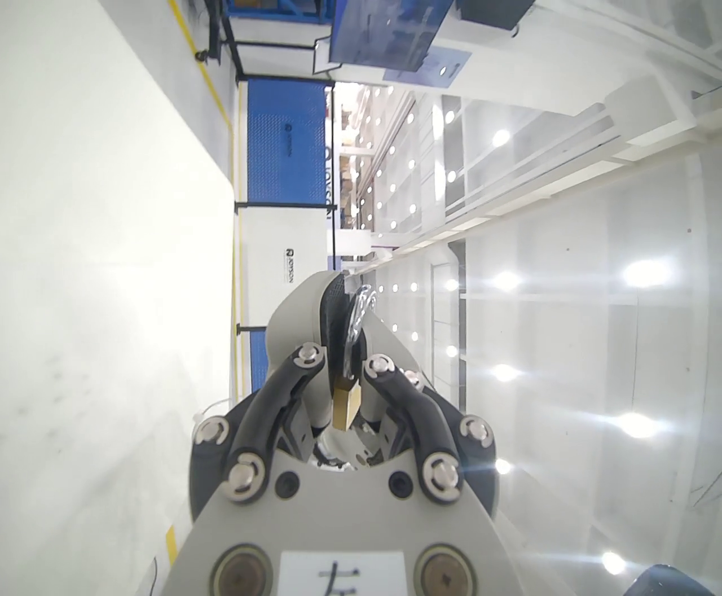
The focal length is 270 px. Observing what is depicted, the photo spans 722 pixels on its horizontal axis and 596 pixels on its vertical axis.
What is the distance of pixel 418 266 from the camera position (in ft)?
25.239

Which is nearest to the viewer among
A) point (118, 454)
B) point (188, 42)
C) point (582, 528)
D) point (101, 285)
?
point (101, 285)

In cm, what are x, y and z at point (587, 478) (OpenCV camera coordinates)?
(462.1, 350.4, 485.7)

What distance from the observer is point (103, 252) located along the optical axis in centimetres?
23.8

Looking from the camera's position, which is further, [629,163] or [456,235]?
[456,235]

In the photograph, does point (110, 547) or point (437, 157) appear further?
point (437, 157)

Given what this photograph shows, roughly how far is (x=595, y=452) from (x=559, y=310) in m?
2.784

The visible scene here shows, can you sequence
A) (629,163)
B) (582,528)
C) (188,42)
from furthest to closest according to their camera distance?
(582,528) > (629,163) > (188,42)

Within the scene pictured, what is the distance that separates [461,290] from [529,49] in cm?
491.3

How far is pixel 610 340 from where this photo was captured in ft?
15.232

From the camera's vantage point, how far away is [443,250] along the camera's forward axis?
23.208 ft

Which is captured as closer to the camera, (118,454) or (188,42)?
(118,454)

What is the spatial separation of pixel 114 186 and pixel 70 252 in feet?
0.279

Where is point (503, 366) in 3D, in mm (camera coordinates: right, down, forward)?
(3479, 1530, 6055)

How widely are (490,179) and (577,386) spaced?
176.87 inches

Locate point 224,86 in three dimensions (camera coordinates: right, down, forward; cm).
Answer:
(-130.0, -219.0, 265.3)

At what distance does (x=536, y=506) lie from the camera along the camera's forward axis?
555.6cm

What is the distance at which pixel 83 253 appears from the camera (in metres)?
0.215

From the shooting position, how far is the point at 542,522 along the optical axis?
543.9 cm

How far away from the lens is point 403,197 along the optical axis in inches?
300.16

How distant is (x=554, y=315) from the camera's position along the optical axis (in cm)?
531.7

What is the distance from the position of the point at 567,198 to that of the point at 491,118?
218.8 centimetres

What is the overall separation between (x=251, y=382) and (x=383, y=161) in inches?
277.83
